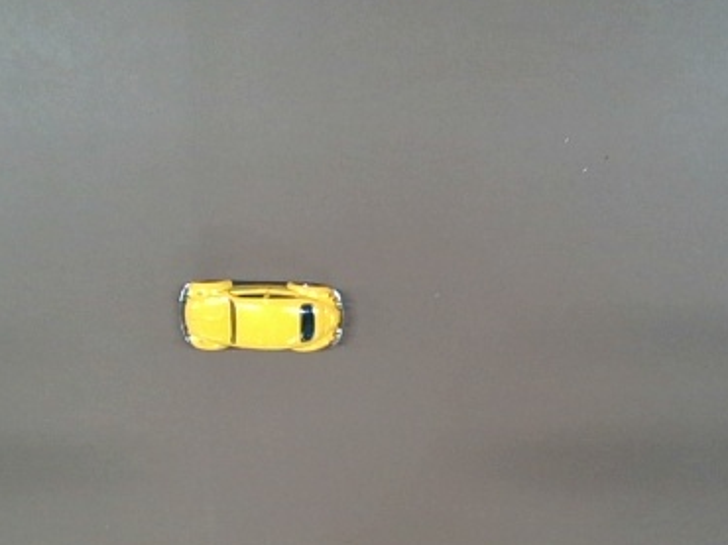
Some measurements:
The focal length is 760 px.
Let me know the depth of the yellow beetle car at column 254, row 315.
About 0.50m
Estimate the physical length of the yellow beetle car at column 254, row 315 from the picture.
About 0.11m
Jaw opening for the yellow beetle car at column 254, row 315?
About 0.05m
